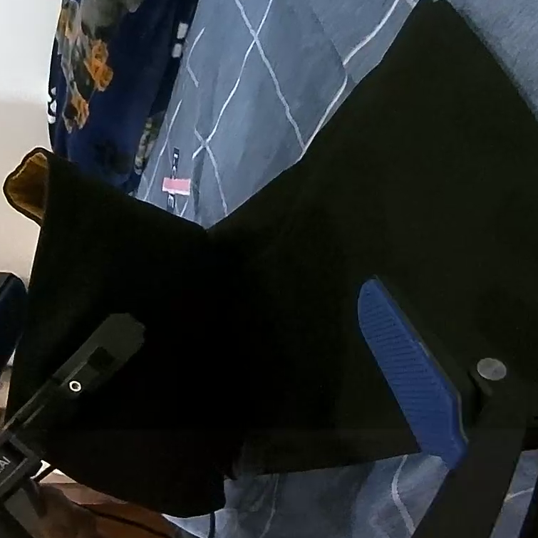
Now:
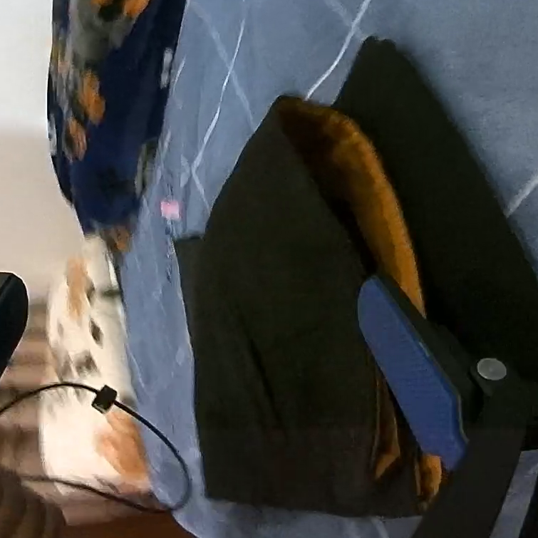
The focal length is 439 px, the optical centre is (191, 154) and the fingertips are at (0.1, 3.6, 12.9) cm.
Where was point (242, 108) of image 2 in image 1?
[268, 76]
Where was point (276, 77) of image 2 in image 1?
[310, 42]
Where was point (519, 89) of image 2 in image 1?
out of view
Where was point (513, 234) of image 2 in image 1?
out of view
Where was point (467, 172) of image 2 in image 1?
[534, 132]
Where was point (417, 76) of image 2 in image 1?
[478, 37]
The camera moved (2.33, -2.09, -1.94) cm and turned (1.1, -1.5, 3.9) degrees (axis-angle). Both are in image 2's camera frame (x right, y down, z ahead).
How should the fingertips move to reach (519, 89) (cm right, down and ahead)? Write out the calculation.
In image 1: out of view, so can't triangulate
Depth by eye ≈ 12.2 cm
Right of the camera ≈ 11.6 cm
Down from the camera ≈ -2.3 cm
Offset = (right, down, depth) - fingertips = (11.6, -2.3, 12.2) - (0.1, 3.6, 12.9) = (11.5, -5.9, -0.7) cm
Would closing now pinch that exact spot? no
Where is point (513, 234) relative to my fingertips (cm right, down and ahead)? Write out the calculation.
In image 1: out of view, so can't triangulate
Depth by eye ≈ 11.8 cm
Right of the camera ≈ 11.0 cm
Down from the camera ≈ 2.7 cm
Offset = (right, down, depth) - fingertips = (11.0, 2.7, 11.8) - (0.1, 3.6, 12.9) = (10.9, -0.9, -1.1) cm
Would closing now pinch that exact spot? no
